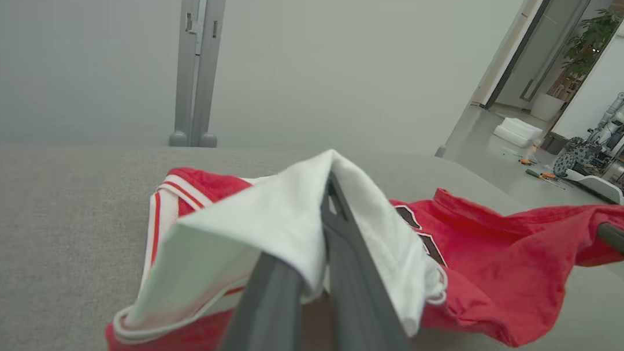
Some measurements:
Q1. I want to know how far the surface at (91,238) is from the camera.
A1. Its depth is about 21.9 cm.

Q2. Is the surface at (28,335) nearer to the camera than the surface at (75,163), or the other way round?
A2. The surface at (28,335), it seems.

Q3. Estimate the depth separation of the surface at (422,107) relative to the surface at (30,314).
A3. Depth difference is 83.3 cm.

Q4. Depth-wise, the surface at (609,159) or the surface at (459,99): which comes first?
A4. The surface at (459,99), it seems.

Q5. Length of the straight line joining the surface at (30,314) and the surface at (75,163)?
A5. The distance is about 17.9 cm.

